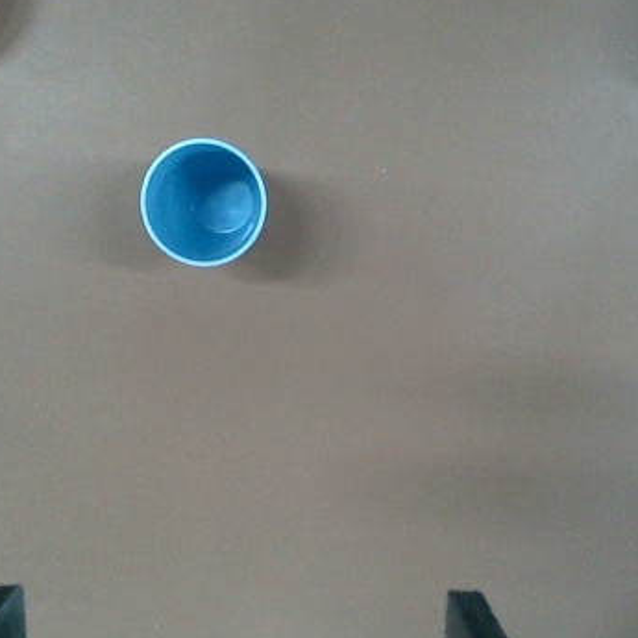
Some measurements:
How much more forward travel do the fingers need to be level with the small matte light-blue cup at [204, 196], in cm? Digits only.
40.1
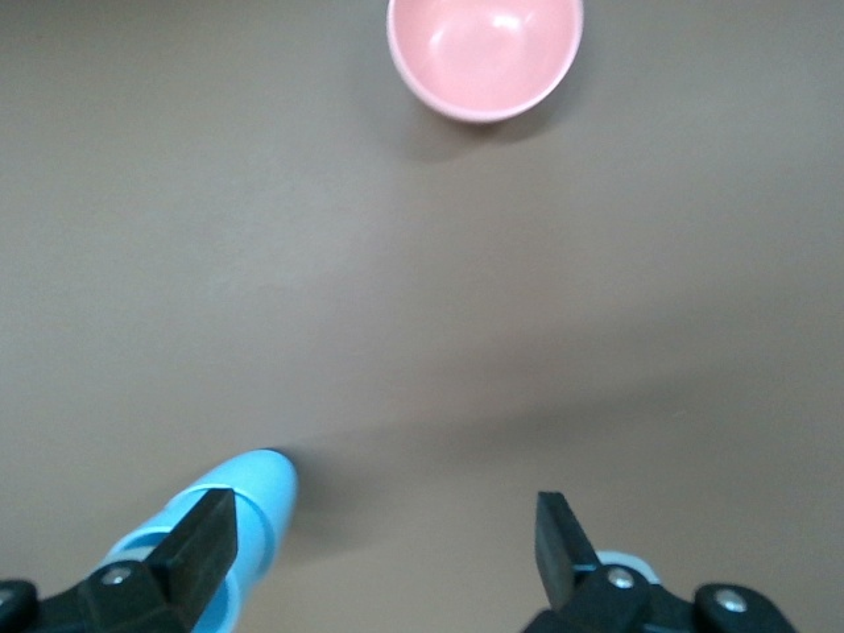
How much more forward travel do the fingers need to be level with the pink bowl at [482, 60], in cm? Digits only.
26.3
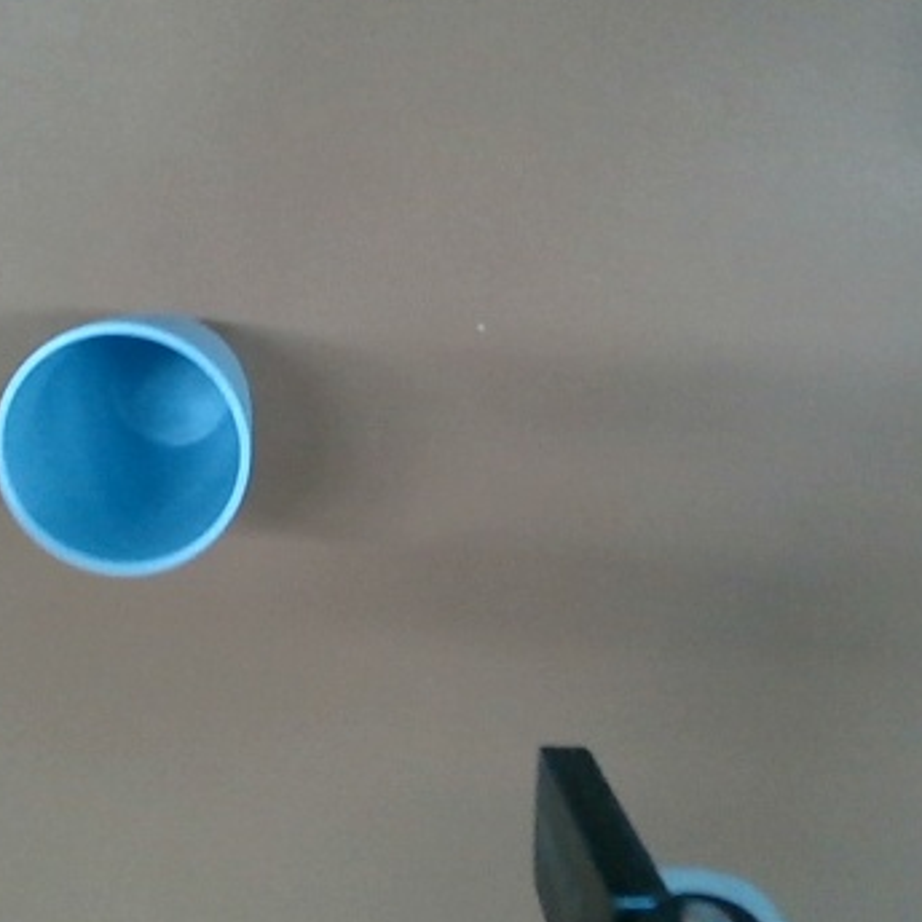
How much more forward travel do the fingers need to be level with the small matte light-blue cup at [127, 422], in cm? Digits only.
26.0
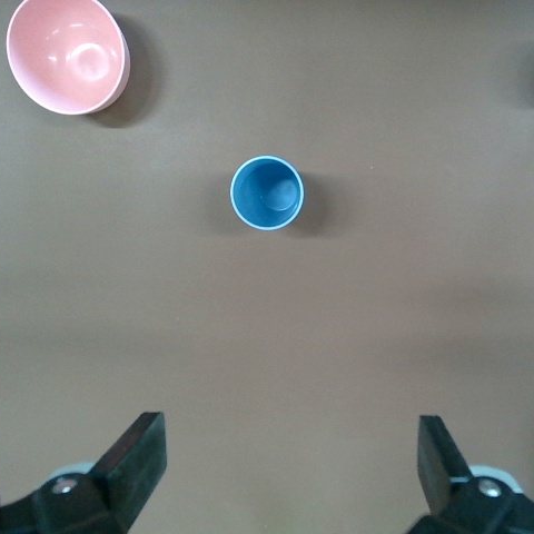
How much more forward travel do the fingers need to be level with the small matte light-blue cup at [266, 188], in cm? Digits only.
41.5
